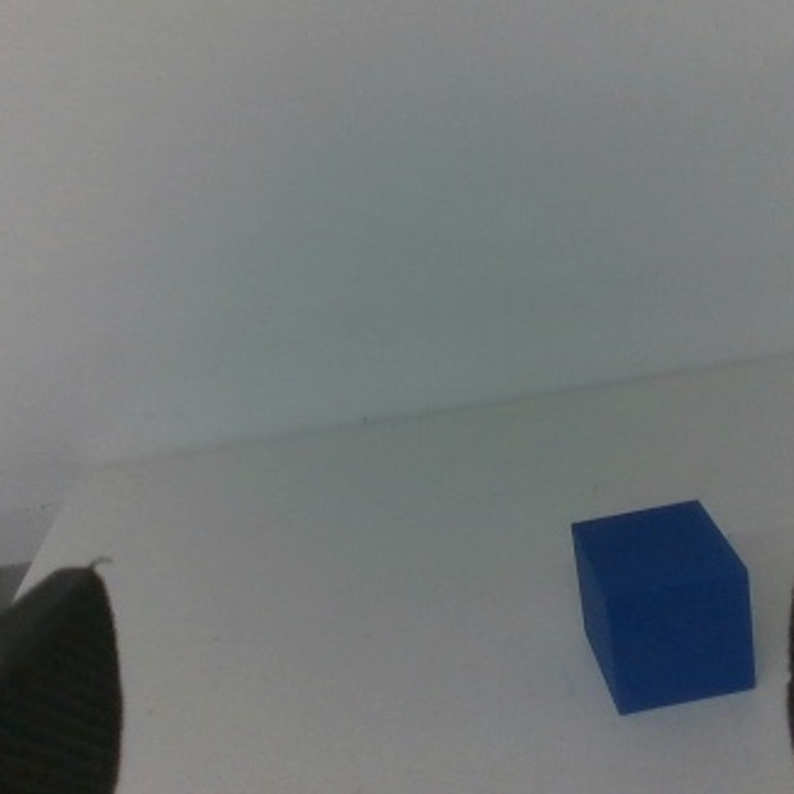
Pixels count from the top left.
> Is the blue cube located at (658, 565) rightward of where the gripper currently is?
Yes
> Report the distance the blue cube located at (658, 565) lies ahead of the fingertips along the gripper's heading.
23.2 centimetres more.
